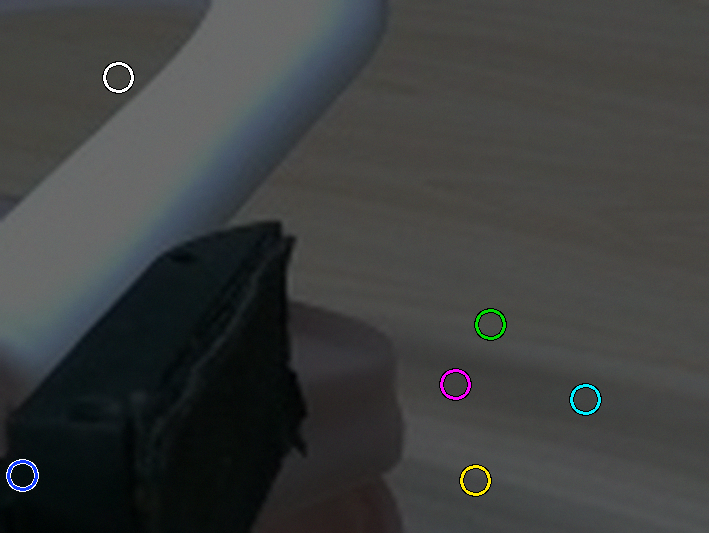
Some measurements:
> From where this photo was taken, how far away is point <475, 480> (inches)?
13.1
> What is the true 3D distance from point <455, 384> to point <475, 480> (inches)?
1.5
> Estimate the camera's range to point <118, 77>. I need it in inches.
21.9
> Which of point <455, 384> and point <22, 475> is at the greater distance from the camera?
point <455, 384>
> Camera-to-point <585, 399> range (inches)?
13.5
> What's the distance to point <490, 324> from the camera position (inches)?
14.8
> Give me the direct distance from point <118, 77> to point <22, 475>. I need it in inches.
20.0
